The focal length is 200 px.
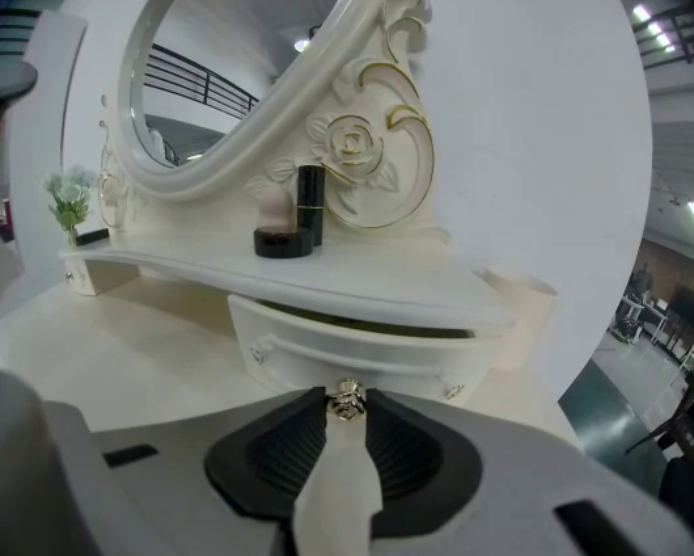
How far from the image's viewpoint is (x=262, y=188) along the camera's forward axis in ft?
0.703

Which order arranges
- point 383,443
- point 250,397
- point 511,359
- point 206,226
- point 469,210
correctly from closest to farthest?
point 383,443, point 250,397, point 511,359, point 469,210, point 206,226

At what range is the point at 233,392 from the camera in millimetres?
128

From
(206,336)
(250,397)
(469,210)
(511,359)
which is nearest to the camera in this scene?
(250,397)

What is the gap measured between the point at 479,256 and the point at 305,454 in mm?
260

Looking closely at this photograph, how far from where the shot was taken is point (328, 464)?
91 mm

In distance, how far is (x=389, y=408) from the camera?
3.12 inches

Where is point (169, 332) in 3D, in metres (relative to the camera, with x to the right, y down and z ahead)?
(-0.205, 0.059, 0.175)

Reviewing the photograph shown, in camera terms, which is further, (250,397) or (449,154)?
(449,154)

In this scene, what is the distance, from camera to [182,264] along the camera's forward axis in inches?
4.90

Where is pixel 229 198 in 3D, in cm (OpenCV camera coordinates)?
(-14.9, -10.4, 22.5)

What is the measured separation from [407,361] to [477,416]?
4.7cm

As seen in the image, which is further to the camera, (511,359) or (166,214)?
(166,214)

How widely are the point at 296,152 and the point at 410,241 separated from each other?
160 mm

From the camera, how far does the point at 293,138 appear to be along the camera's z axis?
193mm

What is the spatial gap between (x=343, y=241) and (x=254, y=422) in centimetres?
18.8

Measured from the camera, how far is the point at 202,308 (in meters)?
0.219

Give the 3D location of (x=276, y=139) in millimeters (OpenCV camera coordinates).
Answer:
(-76, -155, 191)

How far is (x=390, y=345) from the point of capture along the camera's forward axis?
0.337 ft

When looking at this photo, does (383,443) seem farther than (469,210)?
No

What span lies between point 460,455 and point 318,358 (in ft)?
0.280

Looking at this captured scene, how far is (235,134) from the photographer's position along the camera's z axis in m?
0.183

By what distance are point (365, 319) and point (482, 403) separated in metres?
0.139
